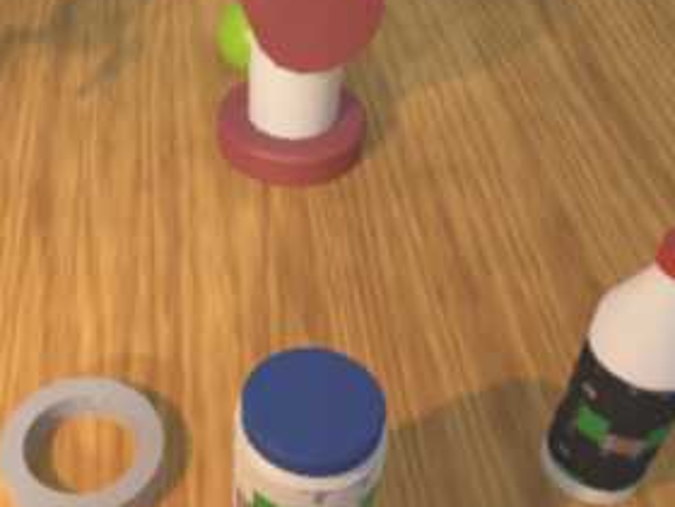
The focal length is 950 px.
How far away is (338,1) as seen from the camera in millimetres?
729

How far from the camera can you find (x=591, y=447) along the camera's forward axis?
0.607 meters

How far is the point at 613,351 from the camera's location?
55.6 centimetres

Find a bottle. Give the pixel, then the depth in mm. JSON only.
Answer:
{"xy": [635, 370], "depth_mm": 553}

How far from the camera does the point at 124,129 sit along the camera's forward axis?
2.888 ft

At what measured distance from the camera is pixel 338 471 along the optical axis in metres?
0.471

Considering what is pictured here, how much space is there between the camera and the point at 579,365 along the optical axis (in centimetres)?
59.4

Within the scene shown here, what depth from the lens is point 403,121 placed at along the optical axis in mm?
921

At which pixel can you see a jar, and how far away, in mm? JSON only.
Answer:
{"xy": [307, 474], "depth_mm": 469}
